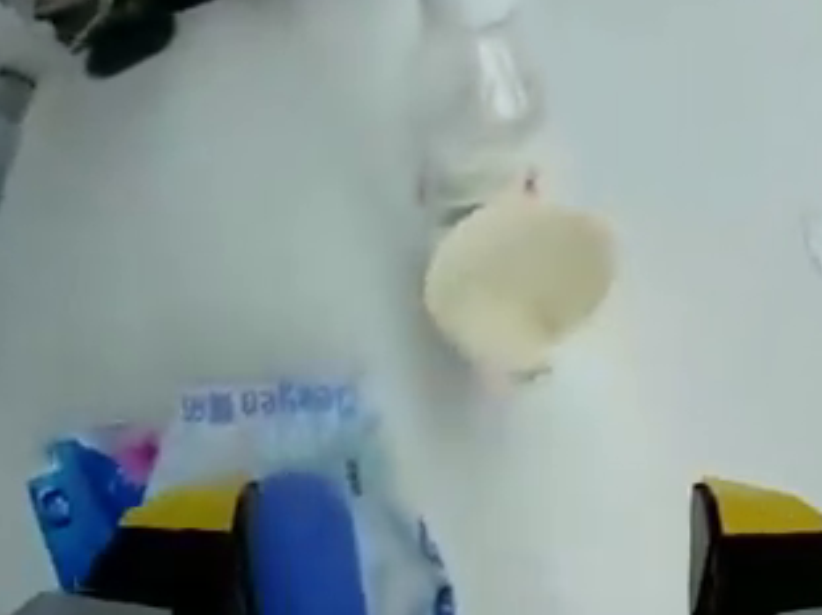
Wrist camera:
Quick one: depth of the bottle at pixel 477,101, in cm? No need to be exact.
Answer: 19 cm
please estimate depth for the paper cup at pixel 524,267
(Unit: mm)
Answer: 215 mm
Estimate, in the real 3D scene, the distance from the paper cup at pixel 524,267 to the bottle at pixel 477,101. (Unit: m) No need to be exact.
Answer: 0.07 m
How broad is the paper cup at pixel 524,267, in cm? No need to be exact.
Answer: 6 cm
